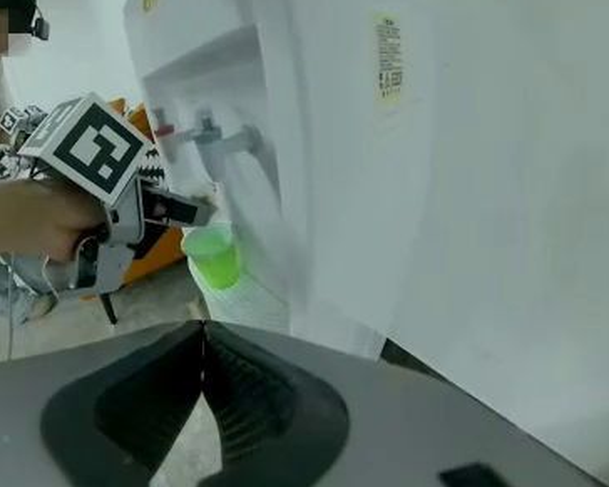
The distance of the dispenser located at column 347, row 99 from the cup located at column 218, row 256 is about 22 cm.
As far as I can tell, the dispenser located at column 347, row 99 is 16 cm from the camera.
The depth of the cup located at column 218, row 256 is 30 cm.
